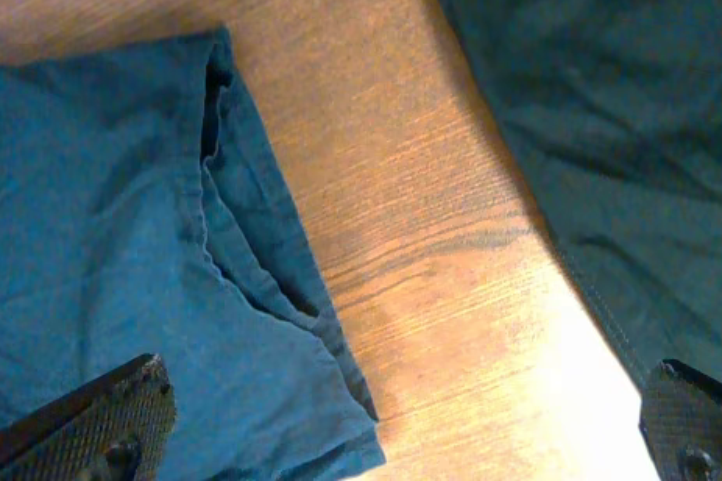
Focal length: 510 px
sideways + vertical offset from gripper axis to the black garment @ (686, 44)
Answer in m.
The gripper should go 0.135 metres to the right and 0.038 metres up.

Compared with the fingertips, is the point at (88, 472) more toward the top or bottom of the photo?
The point at (88, 472) is nearer the bottom of the photo than the fingertips.

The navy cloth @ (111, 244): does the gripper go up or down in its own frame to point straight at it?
In the tool frame, pointing straight at the navy cloth @ (111, 244) requires the gripper to move down.

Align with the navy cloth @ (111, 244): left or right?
Left.

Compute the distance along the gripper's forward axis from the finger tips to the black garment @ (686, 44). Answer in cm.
Roughly 18.2 centimetres.

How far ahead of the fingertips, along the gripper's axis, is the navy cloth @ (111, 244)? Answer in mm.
I'd say 162 millimetres.

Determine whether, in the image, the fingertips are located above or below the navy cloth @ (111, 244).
The fingertips appear below the navy cloth @ (111, 244) in the image.

